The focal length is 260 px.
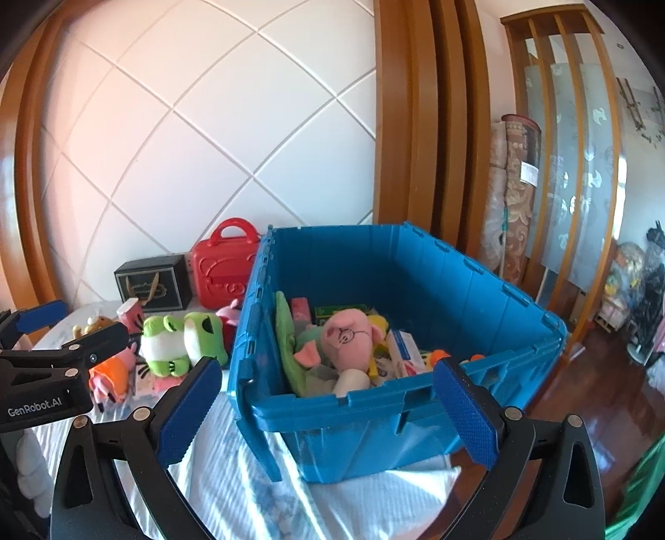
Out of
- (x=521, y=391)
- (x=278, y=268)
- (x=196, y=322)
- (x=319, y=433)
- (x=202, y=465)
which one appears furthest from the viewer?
(x=278, y=268)

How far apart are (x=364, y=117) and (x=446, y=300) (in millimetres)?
722

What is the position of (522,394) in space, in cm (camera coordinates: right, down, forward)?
(27.2, 15.4, 25.7)

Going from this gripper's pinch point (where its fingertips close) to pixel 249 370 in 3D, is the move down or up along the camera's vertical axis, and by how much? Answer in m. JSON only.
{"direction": "down", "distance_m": 0.037}

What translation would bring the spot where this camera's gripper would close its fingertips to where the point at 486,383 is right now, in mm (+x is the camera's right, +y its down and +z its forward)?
(168, 70, 92)

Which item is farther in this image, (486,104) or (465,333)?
(486,104)

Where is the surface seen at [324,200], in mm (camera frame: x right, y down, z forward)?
(-9, -307, 912)

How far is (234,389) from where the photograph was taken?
0.579 ft

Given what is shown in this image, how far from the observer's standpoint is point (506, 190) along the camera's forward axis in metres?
0.910

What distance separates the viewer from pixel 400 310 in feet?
2.402

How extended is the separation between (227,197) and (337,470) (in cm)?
86.1

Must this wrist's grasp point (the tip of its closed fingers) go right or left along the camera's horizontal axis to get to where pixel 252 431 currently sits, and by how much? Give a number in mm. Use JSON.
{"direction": "left", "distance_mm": 65}

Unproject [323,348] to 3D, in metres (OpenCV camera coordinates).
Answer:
(-0.006, 0.101, 0.393)

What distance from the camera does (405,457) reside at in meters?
0.316

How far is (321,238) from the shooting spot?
70.3 cm

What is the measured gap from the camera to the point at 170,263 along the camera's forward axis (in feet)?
2.503

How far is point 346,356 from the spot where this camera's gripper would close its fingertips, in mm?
238

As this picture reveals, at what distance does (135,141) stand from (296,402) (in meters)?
1.014

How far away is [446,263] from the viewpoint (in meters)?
0.514

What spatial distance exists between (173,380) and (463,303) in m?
0.631

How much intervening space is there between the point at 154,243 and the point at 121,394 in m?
0.596

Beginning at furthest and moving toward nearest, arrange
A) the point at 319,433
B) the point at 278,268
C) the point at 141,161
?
1. the point at 141,161
2. the point at 278,268
3. the point at 319,433

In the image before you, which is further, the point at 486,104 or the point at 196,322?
the point at 486,104

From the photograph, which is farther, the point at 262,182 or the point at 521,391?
the point at 262,182

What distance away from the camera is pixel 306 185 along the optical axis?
2.869 feet

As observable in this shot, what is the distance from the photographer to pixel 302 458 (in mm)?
259

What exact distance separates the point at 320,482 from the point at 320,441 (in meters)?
0.192
